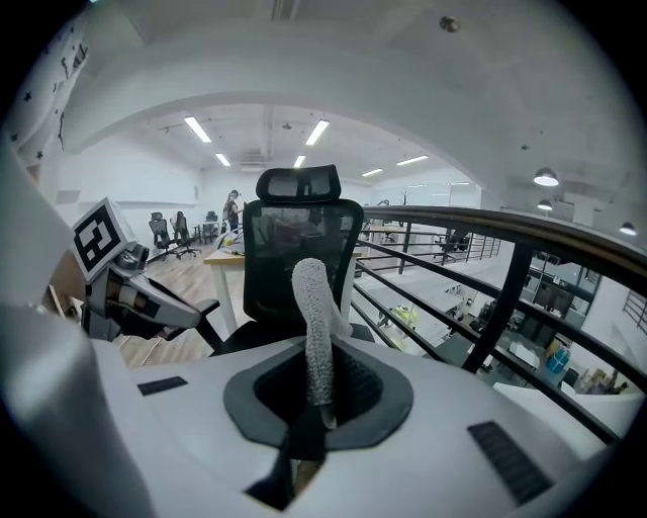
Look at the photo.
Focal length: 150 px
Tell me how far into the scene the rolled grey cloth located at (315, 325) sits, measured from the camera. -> Roughly 0.094 m from the viewpoint.
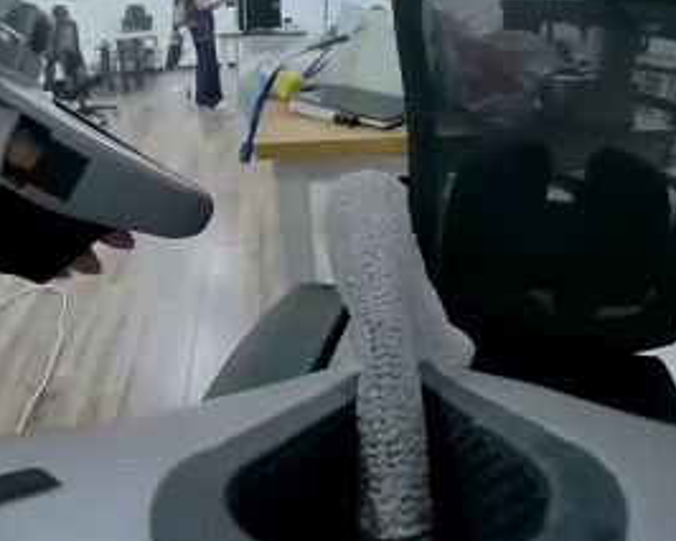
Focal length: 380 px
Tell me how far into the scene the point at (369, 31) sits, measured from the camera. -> Roughly 0.630 m from the viewpoint.
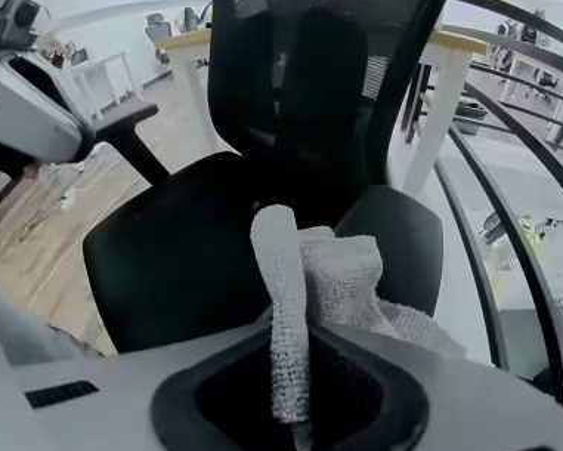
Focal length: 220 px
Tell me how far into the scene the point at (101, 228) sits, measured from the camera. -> Roughly 0.430 m from the viewpoint.
